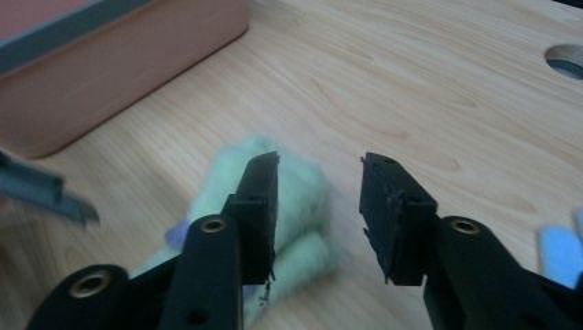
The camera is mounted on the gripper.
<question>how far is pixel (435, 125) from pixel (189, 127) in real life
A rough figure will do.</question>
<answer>Around 0.20 m.</answer>
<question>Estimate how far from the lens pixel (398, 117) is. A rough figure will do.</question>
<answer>Around 0.24 m.</answer>
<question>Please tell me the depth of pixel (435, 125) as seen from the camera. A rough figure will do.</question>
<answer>Around 0.23 m.</answer>
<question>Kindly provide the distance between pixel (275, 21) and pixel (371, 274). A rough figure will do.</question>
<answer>Around 0.27 m.</answer>
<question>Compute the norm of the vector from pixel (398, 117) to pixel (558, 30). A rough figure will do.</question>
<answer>Around 0.19 m.</answer>
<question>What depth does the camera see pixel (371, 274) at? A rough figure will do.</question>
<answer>Around 0.17 m.</answer>
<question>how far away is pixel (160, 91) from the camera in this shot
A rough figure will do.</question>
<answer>Around 0.27 m.</answer>
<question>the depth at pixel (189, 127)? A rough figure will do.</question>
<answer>Around 0.25 m.</answer>
